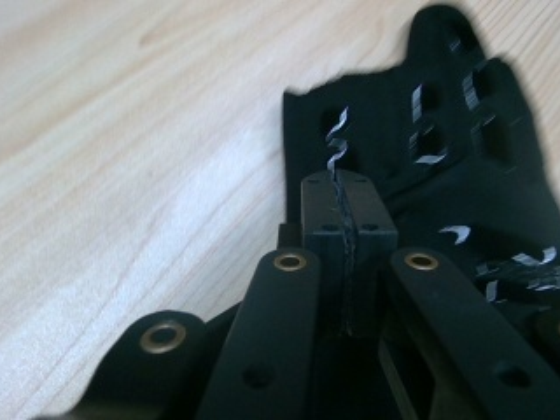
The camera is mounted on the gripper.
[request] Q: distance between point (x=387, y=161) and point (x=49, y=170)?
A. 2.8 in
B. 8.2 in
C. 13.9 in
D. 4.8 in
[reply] D
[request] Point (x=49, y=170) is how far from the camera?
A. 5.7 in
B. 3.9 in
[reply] A
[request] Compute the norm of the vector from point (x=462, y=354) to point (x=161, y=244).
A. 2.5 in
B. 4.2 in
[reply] B
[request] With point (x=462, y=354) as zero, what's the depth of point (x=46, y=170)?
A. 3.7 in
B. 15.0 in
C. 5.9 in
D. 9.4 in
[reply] A
